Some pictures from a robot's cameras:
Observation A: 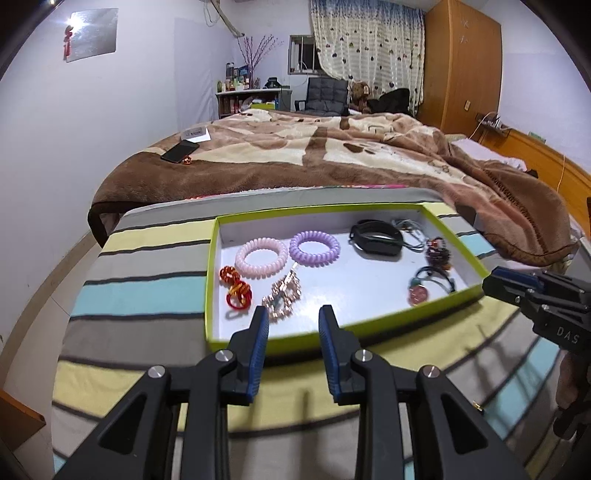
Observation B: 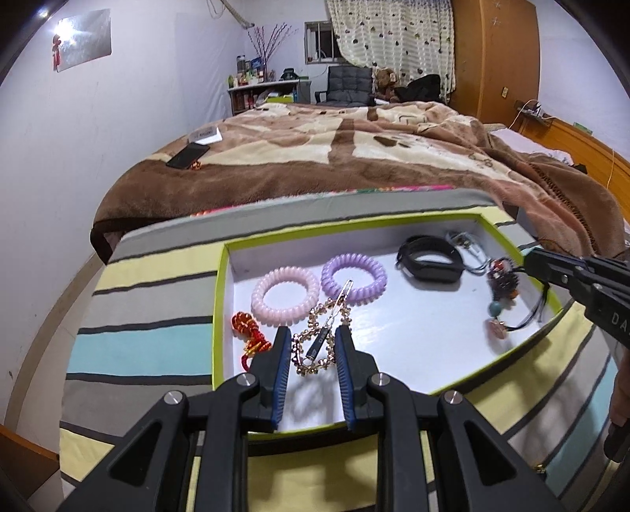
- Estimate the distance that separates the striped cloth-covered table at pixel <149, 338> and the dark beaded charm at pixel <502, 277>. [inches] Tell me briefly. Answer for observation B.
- Close to 12.2 inches.
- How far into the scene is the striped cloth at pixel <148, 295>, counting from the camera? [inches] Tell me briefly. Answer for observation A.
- Roughly 7.4 inches.
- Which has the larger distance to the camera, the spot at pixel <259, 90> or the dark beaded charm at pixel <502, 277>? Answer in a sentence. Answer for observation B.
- The spot at pixel <259, 90> is farther.
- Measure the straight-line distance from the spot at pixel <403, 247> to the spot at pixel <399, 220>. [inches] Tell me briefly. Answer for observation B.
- About 1.2 inches.
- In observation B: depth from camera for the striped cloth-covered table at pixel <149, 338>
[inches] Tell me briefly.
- 6.3 inches from the camera.
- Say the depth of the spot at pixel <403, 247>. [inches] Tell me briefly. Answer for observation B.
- 8.0 inches from the camera.
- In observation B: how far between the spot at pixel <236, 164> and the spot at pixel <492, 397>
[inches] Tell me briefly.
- Best guess: 27.2 inches.
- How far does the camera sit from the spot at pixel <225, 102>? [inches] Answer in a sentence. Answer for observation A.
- It's roughly 80.4 inches from the lens.
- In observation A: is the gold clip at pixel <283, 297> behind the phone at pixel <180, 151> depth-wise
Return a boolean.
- false
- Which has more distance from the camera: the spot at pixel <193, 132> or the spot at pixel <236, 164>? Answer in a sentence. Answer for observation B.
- The farther one is the spot at pixel <193, 132>.
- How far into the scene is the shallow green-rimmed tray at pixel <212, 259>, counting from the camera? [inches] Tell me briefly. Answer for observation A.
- 7.7 inches from the camera.
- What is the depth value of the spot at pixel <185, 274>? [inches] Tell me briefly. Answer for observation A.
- Estimated at 8.5 inches.
